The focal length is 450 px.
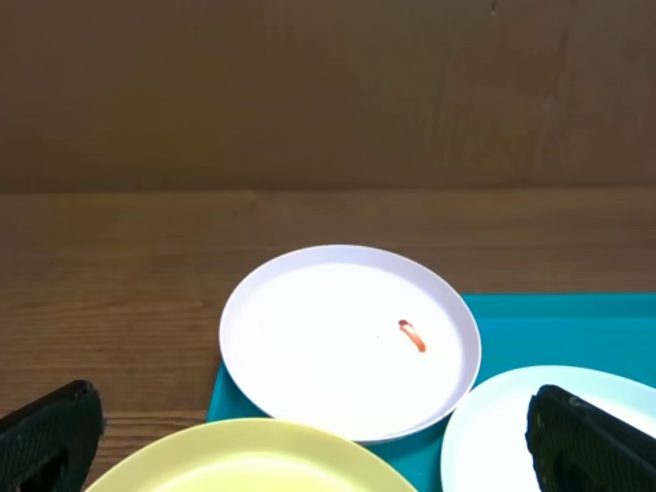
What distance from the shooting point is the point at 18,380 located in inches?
12.03

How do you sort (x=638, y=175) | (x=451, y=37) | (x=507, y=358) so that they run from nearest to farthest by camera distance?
(x=507, y=358) → (x=451, y=37) → (x=638, y=175)

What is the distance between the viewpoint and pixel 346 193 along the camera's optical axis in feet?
1.954

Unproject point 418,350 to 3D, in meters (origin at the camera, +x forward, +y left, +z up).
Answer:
(0.335, -0.068, -0.079)

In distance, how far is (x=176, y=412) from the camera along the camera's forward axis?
0.288m

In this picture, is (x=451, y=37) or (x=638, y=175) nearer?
(x=451, y=37)

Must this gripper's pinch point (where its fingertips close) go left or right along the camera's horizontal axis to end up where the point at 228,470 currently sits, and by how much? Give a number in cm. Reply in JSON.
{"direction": "left", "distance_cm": 4.9}

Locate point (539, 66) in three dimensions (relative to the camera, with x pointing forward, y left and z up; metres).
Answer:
(0.550, -0.260, 0.221)

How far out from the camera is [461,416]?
266 millimetres

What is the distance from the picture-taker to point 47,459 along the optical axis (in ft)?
0.249

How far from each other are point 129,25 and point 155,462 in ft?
1.602

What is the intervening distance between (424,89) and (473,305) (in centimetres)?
30.5

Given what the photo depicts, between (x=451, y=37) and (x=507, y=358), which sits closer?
(x=507, y=358)

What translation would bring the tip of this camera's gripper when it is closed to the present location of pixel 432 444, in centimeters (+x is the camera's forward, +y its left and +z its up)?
(17.4, -6.7, -8.7)

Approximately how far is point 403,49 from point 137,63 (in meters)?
0.322

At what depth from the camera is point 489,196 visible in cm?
60.0

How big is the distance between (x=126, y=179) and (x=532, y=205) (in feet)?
1.789

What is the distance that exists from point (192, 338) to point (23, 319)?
14.9cm

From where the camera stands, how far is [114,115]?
0.561 m

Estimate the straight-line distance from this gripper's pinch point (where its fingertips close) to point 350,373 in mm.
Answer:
231

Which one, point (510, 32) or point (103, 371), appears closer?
point (103, 371)

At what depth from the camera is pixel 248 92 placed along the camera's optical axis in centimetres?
55.2

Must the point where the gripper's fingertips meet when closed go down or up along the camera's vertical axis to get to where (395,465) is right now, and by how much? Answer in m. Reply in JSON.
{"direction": "down", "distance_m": 0.093}

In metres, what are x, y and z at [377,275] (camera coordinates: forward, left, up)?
(0.380, -0.042, -0.025)

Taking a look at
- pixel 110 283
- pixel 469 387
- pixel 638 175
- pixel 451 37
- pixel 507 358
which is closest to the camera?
pixel 469 387

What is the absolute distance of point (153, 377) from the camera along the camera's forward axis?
0.313 m

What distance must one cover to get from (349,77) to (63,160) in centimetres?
39.8
